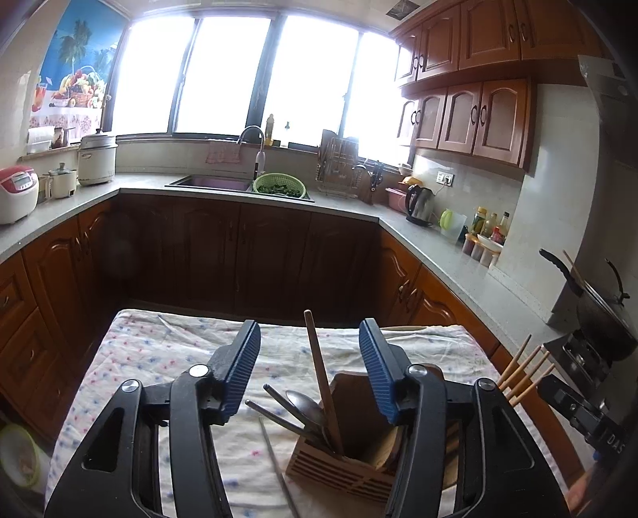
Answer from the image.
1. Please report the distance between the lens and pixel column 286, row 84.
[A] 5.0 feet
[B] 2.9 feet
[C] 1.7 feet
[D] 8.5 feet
[A] 5.0 feet
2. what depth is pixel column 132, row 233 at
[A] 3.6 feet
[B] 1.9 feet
[A] 3.6 feet
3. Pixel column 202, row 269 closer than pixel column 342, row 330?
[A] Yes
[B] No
[B] No
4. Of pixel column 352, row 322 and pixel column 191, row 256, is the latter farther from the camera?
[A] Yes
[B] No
[B] No
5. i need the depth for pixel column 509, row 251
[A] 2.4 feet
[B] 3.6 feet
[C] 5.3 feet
[A] 2.4 feet
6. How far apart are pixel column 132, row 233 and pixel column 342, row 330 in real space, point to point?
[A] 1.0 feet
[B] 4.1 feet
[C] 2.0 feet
[B] 4.1 feet
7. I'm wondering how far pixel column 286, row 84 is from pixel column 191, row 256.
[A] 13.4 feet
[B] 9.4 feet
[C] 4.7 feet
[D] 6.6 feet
[C] 4.7 feet
